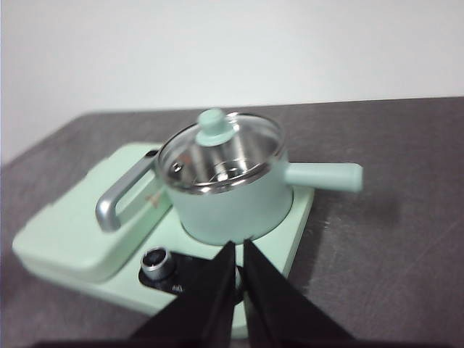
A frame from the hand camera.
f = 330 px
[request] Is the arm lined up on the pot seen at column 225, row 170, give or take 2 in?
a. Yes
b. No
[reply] b
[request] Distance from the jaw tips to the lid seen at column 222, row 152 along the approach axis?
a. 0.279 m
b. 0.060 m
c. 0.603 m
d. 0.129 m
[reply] a
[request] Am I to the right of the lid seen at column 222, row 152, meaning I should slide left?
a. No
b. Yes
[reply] b
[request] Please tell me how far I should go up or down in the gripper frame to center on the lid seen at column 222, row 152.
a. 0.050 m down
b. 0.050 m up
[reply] a
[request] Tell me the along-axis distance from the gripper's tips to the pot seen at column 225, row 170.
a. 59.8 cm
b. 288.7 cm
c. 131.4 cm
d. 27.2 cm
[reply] d
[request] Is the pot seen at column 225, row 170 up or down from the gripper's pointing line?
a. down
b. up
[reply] a
